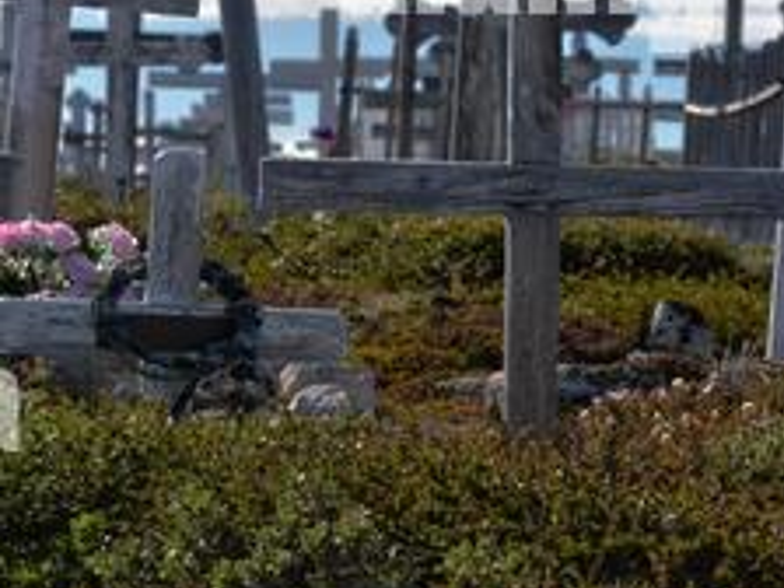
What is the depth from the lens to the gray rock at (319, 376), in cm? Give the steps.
Edge pixels: (277, 383), (353, 373)
True size across the line of sight ≈ 30.6 cm
Apparent size = sqrt((353 - 277)^2 + (383 - 373)^2) = 77 px
Focal length ≈ 3330 px
Distance = focal length * true size / apparent size = 3330 * 30.6 / 77 = 1323.4 cm
